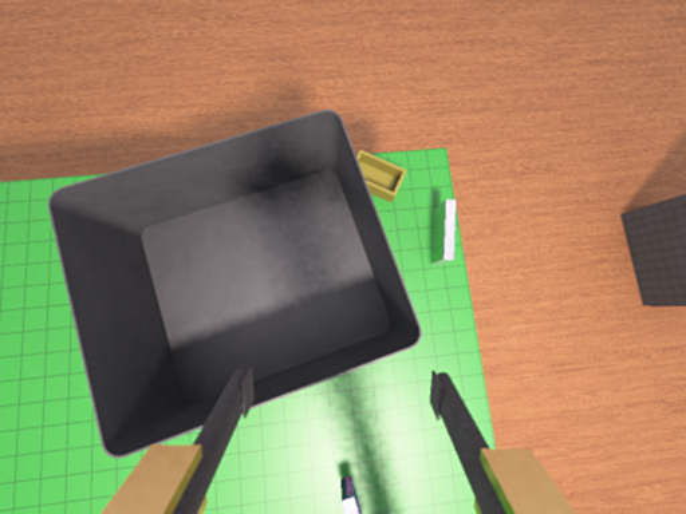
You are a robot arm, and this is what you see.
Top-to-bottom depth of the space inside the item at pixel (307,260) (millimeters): 167
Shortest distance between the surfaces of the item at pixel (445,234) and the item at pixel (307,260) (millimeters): 96
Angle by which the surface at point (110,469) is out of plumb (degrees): 90
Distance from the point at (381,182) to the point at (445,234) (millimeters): 148
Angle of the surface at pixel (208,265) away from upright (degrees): 90
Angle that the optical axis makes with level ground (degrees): 81
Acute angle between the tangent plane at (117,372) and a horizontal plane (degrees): 90
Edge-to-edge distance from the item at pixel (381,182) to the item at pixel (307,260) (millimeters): 10
